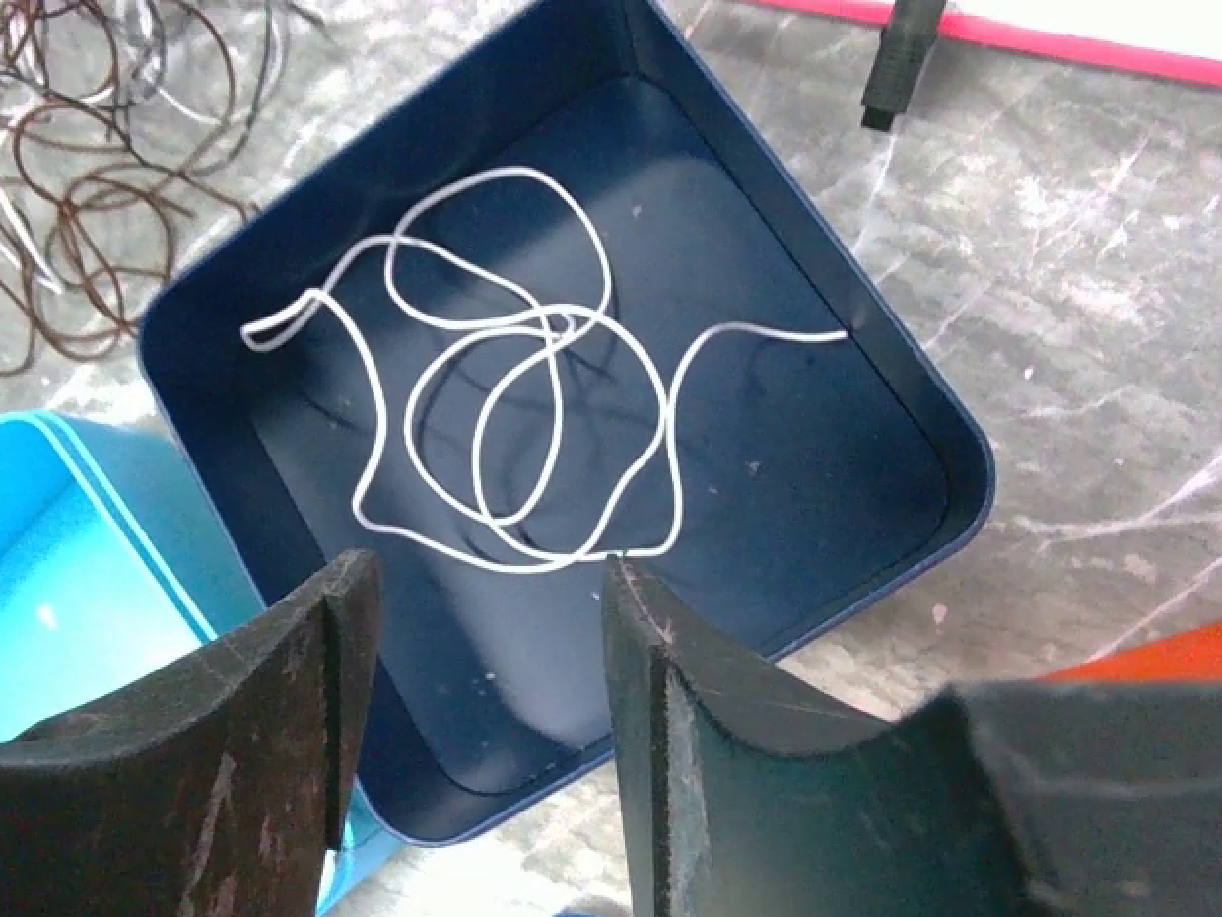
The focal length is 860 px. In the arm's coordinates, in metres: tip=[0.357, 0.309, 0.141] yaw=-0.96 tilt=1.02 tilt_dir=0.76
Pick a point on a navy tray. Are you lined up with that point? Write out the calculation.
Navy tray: pixel (834, 448)
Going straight down, the gripper lands at: (606, 578)
Offset right in the picture ≈ 0.071 m
Offset up in the picture ≈ 0.038 m
Picture right, in the arm's axes = (cos(yaw), sin(yaw)) = (cos(-0.96), sin(-0.96)) = (0.574, -0.819)
Picture up, in the arm's axes = (-sin(yaw), cos(yaw)) = (0.819, 0.574)
Move = offset right × picture right + offset up × picture up = 0.071 × (0.574, -0.819) + 0.038 × (0.819, 0.574) = (0.072, -0.036) m
Target = tip + move = (0.357, 0.309) + (0.072, -0.036) = (0.429, 0.273) m
Length of the move = √(0.072² + (-0.036)²) = 0.080 m
Lined up (within 0.02 m)? 0.080 ≥ 0.02, so no
